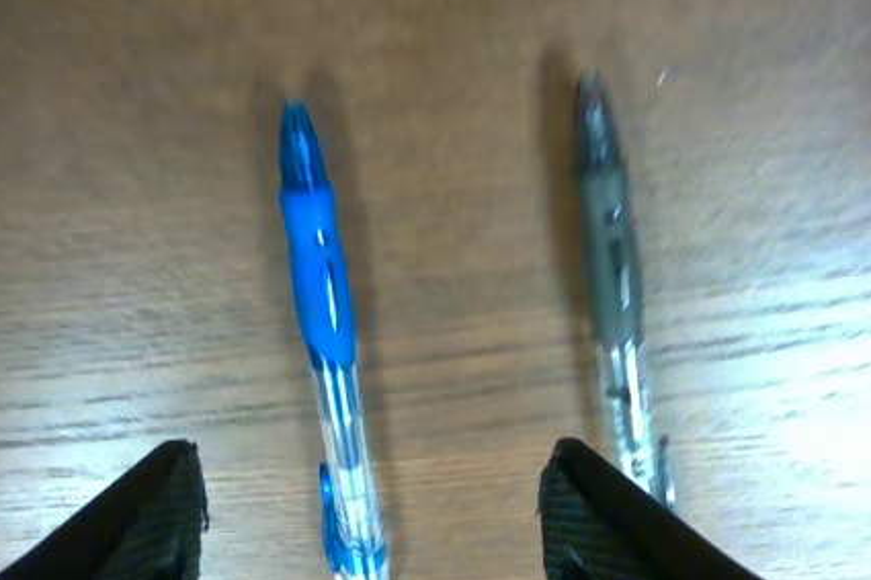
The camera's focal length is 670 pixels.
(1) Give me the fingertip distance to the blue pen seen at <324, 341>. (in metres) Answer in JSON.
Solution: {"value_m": 0.051}
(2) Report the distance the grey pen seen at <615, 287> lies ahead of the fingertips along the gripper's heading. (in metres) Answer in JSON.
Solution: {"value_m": 0.050}
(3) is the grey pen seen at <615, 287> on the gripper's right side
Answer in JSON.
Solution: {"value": true}
